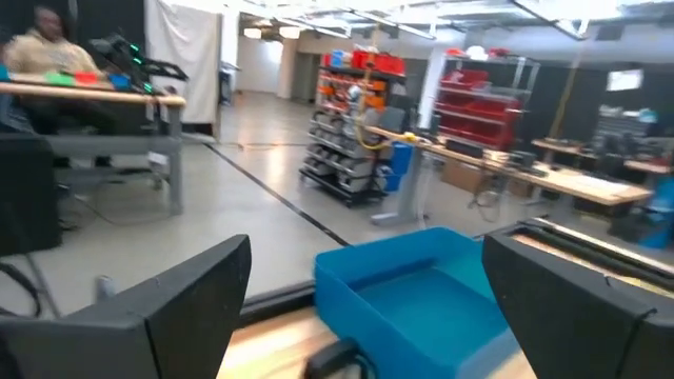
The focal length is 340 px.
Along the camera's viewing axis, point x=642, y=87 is 13.4 feet out.
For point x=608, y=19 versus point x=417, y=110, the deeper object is point x=608, y=19.
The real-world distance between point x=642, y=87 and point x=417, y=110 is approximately 10.7 feet.
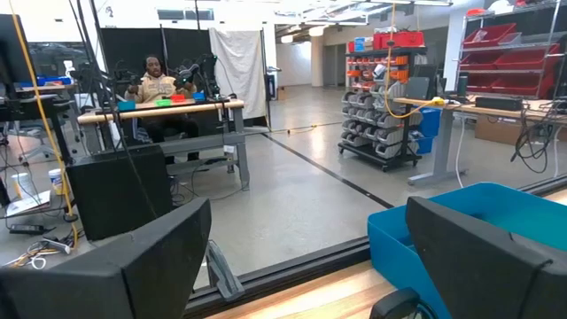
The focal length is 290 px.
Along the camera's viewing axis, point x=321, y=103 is 17.4 feet out.
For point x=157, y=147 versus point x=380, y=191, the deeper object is point x=380, y=191.
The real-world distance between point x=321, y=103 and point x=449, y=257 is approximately 17.6 feet.
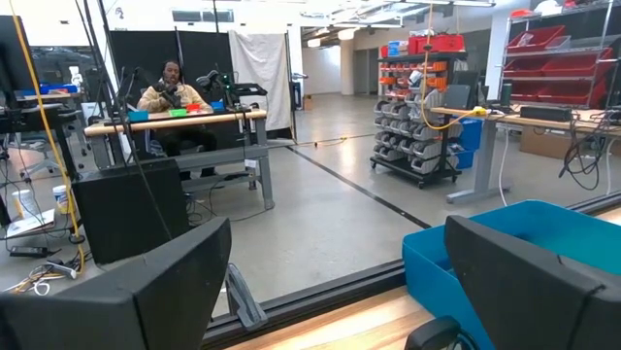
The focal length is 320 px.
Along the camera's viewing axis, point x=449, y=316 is 0.9 feet out.
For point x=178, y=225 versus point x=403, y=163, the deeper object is point x=403, y=163.
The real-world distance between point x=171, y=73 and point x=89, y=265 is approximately 5.2 feet.
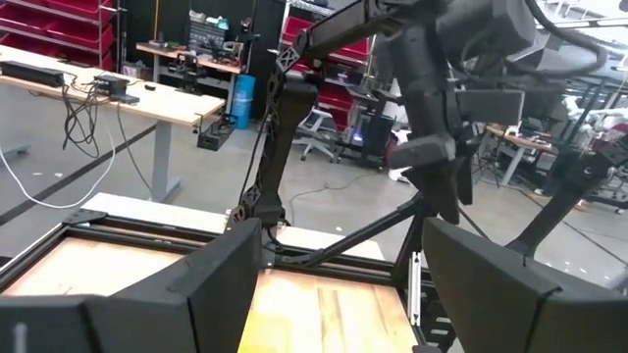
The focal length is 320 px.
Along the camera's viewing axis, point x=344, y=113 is 14.9 feet out.
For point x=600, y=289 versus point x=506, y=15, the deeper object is point x=506, y=15.
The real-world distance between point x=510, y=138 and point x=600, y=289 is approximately 18.5 feet.
